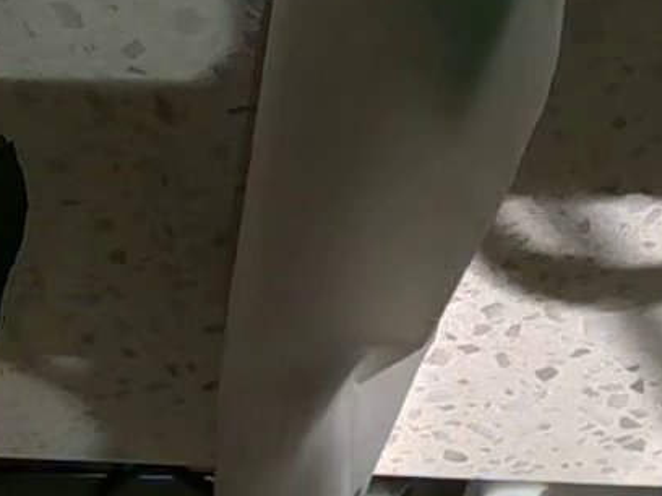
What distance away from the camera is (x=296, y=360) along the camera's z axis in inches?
5.75

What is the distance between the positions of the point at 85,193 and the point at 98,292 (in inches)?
0.82

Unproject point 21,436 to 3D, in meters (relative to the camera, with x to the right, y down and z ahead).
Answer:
(-0.055, 0.033, 0.186)

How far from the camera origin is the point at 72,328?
16.2 centimetres

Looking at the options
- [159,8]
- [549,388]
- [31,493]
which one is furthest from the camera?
[31,493]

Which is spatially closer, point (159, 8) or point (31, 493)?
point (159, 8)

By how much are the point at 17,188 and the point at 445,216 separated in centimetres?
5.2

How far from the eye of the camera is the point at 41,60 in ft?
0.402

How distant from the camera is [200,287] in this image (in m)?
0.155

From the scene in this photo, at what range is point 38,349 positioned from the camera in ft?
0.543

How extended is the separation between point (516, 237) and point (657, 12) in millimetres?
40

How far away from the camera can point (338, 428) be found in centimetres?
15.9

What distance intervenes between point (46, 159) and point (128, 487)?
21.7 centimetres

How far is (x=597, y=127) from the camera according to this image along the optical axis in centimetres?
13.1

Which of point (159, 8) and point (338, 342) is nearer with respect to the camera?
point (159, 8)

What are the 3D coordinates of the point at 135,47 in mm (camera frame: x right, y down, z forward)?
(-23, -23, 121)

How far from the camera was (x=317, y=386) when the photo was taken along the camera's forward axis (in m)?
0.149

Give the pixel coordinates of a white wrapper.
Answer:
(396, 130)
